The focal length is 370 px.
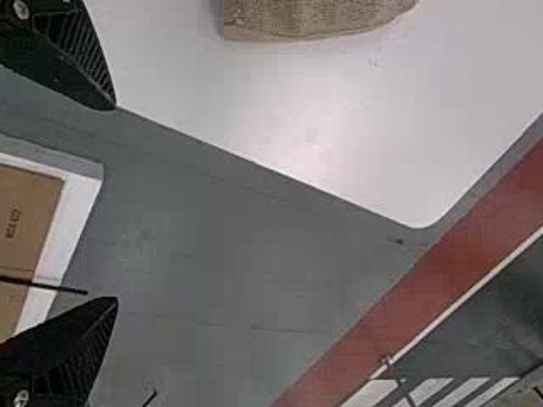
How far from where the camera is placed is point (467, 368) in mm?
4116

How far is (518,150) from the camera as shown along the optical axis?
6.221 ft

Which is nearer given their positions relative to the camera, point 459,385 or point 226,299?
point 226,299

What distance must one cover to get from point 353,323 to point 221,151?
5.558 ft

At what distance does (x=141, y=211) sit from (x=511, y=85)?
120.2 cm

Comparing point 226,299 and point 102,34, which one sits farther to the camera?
point 226,299

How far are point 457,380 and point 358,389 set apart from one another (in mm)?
1677

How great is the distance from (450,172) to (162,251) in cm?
125.4

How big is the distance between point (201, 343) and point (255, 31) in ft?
6.571

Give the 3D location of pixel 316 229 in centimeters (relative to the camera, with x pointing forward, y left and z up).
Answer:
(174.1, -21.0, -12.4)

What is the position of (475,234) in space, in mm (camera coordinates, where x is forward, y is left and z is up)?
(2297, -1264, -194)

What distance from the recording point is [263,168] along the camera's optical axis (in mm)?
1413

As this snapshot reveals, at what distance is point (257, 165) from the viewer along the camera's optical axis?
1.394m

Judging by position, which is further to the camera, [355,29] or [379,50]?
[379,50]

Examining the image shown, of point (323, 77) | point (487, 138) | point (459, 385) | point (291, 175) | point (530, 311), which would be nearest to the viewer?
point (323, 77)

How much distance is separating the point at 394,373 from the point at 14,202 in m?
3.389

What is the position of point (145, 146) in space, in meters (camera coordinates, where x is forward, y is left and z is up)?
(1.191, 0.413, 0.185)

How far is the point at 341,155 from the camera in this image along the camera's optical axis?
1.304 feet

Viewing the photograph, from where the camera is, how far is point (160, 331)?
1.834 m

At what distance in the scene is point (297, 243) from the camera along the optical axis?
1756 mm

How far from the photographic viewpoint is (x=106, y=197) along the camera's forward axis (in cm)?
125.8

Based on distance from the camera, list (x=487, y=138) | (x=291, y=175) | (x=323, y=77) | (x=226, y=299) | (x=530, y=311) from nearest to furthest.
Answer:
(x=323, y=77) < (x=291, y=175) < (x=487, y=138) < (x=226, y=299) < (x=530, y=311)

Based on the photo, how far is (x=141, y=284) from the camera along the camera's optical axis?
1576 mm
